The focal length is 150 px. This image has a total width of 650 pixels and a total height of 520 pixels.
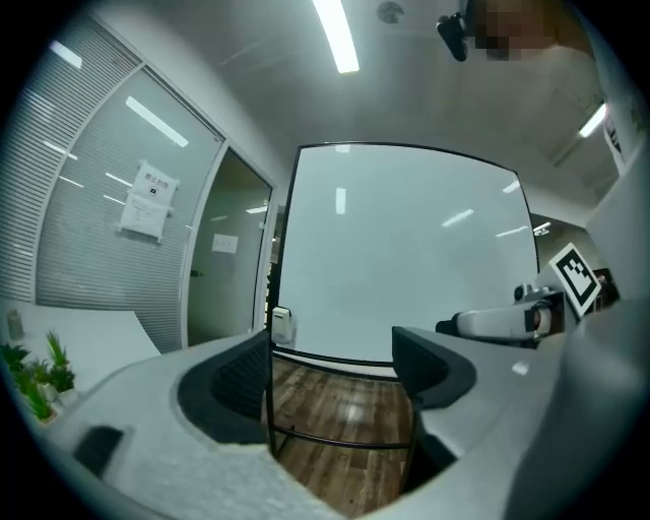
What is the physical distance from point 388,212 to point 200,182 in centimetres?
146.5

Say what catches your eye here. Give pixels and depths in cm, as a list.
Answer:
- box (281, 324): 45.4 cm

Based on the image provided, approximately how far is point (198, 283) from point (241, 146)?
1.48m

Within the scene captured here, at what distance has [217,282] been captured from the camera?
137.8 centimetres

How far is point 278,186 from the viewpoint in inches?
80.02

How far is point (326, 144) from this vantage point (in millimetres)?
605

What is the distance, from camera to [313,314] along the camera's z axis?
0.51 meters

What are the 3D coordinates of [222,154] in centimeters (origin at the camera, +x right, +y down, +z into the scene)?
(-101.0, -100.8, 113.5)

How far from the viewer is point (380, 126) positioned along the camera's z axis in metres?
1.62

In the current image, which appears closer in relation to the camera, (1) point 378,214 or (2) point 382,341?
(2) point 382,341

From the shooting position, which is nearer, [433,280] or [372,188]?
[433,280]

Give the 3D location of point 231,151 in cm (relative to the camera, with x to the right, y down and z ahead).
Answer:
(-100.6, -111.9, 124.3)

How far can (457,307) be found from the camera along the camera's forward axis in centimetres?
42.9

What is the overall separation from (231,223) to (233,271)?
531 millimetres

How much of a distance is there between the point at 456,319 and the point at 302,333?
1.611 feet

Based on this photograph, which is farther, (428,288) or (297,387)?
(297,387)

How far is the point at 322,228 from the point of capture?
54.8cm

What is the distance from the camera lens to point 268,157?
5.748 ft
